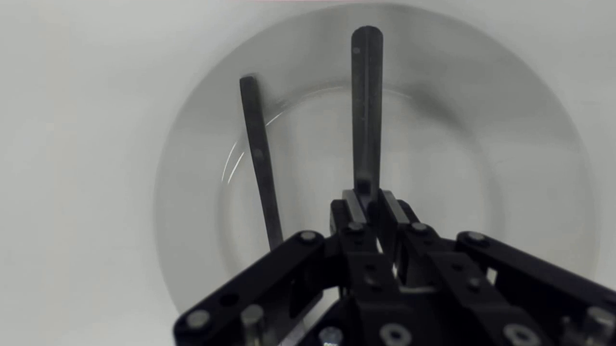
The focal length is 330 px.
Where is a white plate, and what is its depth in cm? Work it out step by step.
Pixel: (484, 166)
Endpoints: (159, 167), (575, 131)
Size in pixels = sqrt((575 - 159)^2 + (167 - 131)^2) = 418 px
Actual size: about 23.9 cm
Distance = focal length * actual size / size in pixels = 330 * 23.9 / 418 = 18.9 cm
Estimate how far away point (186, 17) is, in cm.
23.9
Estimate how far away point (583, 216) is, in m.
0.169
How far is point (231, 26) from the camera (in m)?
0.232
